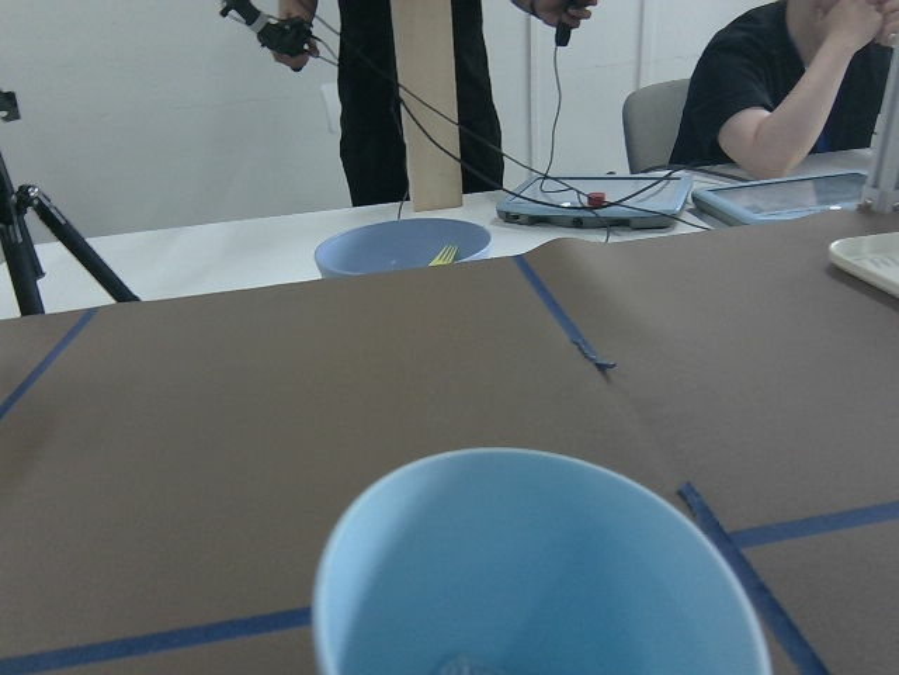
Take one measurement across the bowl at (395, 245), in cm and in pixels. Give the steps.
Real size ≈ 19.6 cm
Opposite edges: (314, 255), (488, 233)
Apparent size = √((488 - 314)² + (255 - 233)²) = 175 px
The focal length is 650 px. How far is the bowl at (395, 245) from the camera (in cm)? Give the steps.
Distance = focal length × real size / apparent size = 650 × 19.6 / 175 = 72.8 cm
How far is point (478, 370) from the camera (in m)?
0.441
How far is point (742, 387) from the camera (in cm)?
39.7
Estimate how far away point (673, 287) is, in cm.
54.0
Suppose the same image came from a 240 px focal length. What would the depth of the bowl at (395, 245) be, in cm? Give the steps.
Distance = focal length × real size / apparent size = 240 × 19.6 / 175 = 26.9 cm
